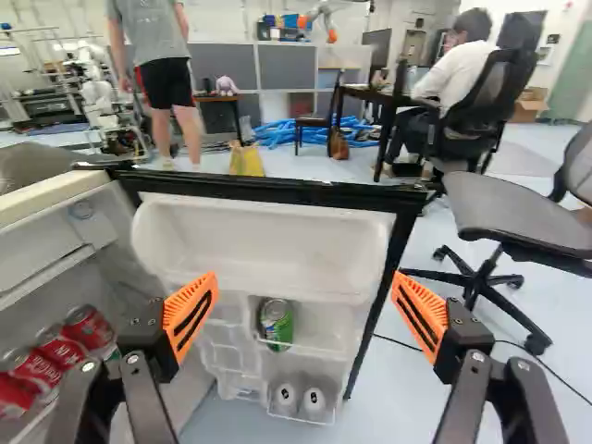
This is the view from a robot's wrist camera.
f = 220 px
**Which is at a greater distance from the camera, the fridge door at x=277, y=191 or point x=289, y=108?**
That's point x=289, y=108.

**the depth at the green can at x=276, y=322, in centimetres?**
About 42.4 cm from the camera.

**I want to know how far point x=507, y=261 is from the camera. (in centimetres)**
Approximately 134.0 cm.

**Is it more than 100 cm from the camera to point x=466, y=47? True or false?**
True.

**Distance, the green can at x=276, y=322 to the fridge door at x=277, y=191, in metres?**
It's about 0.260 m.

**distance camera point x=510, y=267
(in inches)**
Point x=510, y=267 sits about 51.1 in away.

